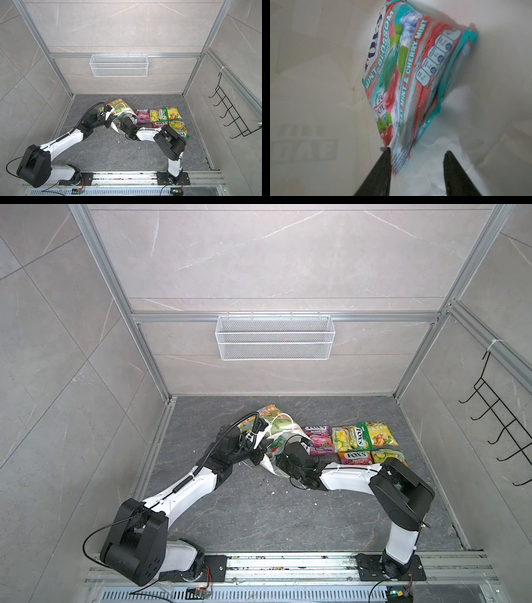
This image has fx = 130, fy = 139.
Which way is the teal-red snack pouch at pixel (412, 67) from the hand, and how far along each of the hand's axes?
A: left by 0.1 in, down by 1.9 in and forward by 1.4 in
B: left by 0.1 in, up by 1.9 in and forward by 1.4 in
Answer: B
